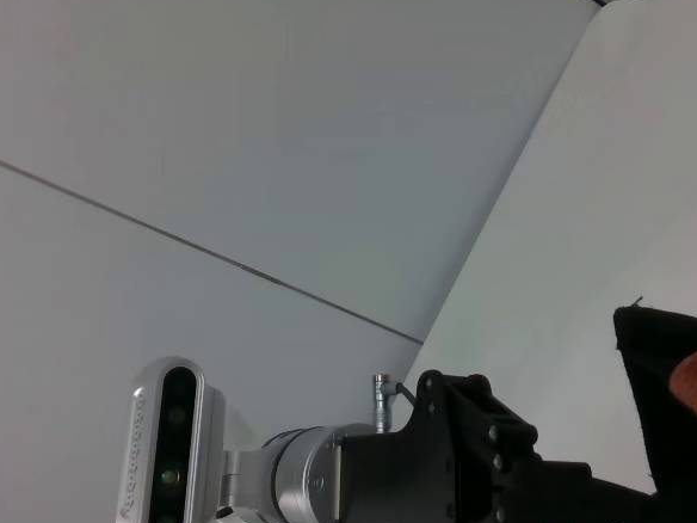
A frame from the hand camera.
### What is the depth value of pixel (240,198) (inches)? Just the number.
27.9

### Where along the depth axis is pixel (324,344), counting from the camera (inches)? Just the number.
30.3

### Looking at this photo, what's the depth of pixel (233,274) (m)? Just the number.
0.724

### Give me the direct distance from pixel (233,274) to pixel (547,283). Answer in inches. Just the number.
12.0

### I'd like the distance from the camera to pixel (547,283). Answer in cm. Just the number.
62.1

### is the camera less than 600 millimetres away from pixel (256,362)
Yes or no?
no

